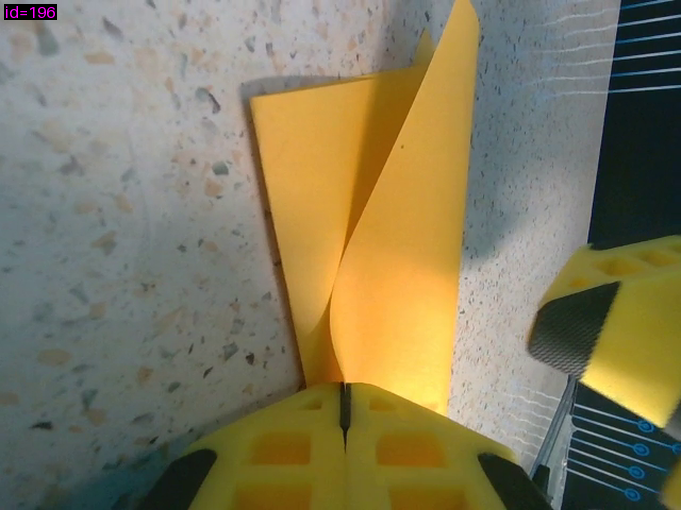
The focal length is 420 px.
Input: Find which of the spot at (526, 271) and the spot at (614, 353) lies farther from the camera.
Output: the spot at (526, 271)
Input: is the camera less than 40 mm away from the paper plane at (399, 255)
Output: no
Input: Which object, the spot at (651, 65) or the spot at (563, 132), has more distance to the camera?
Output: the spot at (651, 65)
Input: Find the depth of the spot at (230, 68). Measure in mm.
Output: ~66 mm
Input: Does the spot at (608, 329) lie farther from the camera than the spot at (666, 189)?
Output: no
